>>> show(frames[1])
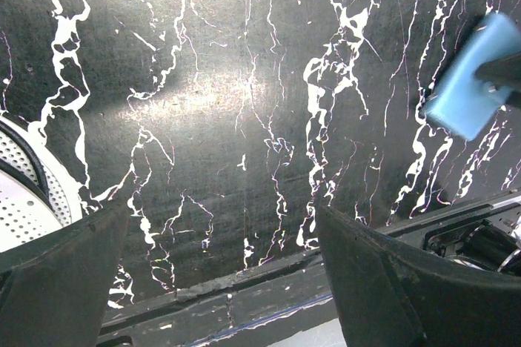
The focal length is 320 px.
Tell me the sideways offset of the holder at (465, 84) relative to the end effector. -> right by 24.5 cm
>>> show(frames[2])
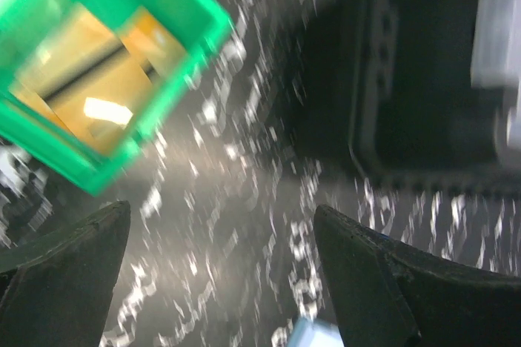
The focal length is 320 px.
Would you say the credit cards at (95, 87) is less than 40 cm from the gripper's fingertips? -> yes
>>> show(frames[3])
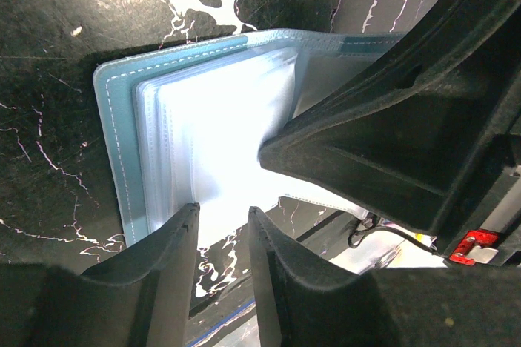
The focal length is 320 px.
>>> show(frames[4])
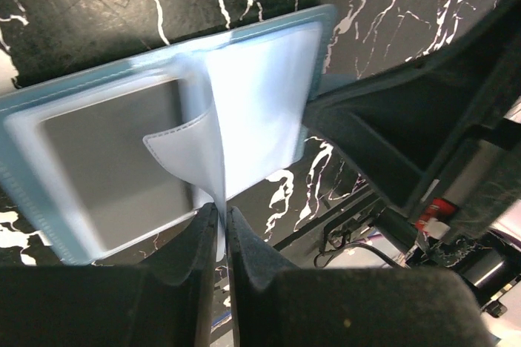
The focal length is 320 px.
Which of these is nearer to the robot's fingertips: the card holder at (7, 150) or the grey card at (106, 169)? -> the grey card
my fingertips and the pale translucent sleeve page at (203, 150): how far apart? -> 3.0 cm
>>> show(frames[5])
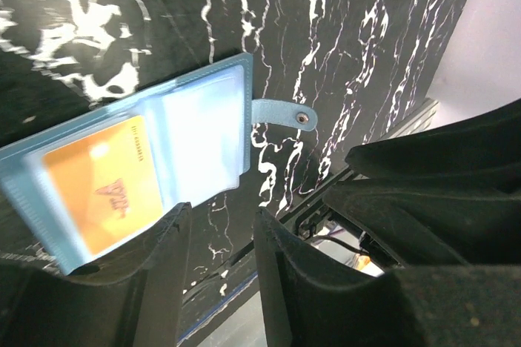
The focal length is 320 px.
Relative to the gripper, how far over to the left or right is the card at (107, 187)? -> left by 6.6 cm
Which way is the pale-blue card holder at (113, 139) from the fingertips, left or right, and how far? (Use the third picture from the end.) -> left by 3.7 cm
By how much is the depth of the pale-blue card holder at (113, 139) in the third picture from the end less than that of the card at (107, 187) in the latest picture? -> 7.2 cm
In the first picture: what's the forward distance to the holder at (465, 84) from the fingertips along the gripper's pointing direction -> 19.1 cm
